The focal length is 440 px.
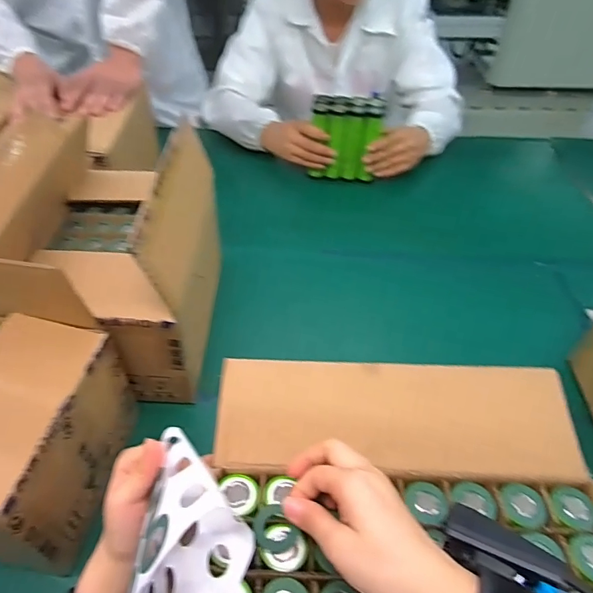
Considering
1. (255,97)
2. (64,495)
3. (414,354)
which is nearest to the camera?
(64,495)

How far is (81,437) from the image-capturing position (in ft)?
1.309

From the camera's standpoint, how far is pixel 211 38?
1697 mm

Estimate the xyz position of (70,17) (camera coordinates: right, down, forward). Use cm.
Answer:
(-46.2, -56.2, 93.7)

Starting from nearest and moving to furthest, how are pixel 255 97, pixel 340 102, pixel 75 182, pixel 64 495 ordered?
pixel 64 495
pixel 75 182
pixel 340 102
pixel 255 97

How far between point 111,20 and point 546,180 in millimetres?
887

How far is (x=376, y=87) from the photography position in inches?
46.49

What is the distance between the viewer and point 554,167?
953 mm

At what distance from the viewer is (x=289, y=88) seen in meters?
1.157

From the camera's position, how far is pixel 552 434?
363 mm

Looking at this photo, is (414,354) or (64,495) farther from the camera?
(414,354)

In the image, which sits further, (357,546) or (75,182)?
(75,182)

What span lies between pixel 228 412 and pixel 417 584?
189mm

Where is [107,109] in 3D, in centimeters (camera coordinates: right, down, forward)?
(-32.8, -31.8, 78.4)

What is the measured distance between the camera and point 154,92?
107.7 cm

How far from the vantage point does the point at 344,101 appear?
882 mm

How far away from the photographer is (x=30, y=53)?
826mm

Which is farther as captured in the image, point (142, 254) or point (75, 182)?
point (75, 182)

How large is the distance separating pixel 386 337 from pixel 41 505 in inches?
23.27

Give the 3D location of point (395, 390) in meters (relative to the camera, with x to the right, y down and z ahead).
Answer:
(0.085, 0.083, 0.384)

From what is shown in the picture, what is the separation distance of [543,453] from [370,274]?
0.539m

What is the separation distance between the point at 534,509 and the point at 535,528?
0.014 metres

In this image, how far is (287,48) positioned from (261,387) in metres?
0.976
